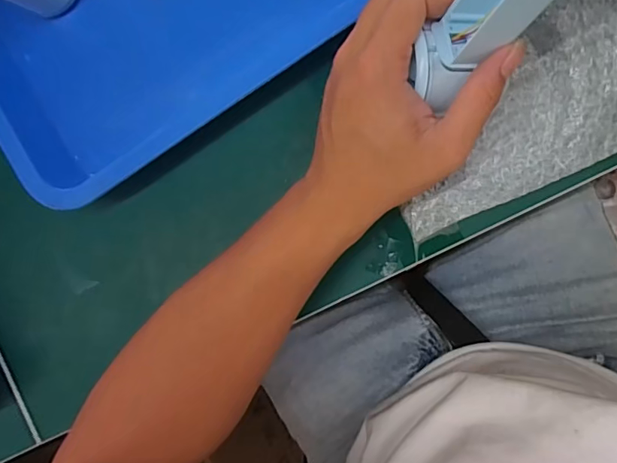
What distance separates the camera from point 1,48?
0.35 meters

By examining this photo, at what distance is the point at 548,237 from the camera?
437mm

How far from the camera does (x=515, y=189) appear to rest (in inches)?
11.57

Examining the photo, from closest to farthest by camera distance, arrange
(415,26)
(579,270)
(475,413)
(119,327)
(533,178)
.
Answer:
1. (415,26)
2. (533,178)
3. (475,413)
4. (119,327)
5. (579,270)

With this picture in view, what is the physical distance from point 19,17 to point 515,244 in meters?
0.44

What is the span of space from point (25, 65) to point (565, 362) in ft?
1.52

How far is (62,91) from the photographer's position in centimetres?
36.8

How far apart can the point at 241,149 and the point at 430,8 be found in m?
0.16

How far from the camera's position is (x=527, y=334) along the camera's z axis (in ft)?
1.38

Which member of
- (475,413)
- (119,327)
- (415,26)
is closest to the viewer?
(415,26)

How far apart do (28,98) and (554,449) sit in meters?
0.41

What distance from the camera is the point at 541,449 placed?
0.29 m

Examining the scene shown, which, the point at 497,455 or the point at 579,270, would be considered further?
the point at 579,270

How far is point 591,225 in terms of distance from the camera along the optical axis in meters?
0.44

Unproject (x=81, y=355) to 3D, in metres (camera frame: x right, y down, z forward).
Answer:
(-0.171, 0.094, 0.396)

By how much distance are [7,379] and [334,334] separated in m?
0.27

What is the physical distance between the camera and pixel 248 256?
286mm

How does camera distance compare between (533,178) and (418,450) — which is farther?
(418,450)

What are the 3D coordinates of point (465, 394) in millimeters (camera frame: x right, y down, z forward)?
(110, 112, 336)

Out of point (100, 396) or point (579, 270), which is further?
point (579, 270)

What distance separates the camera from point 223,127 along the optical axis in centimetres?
32.6

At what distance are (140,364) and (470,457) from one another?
8.18 inches

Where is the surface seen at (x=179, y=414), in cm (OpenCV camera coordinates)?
(-7.2, 10.4, 29.4)
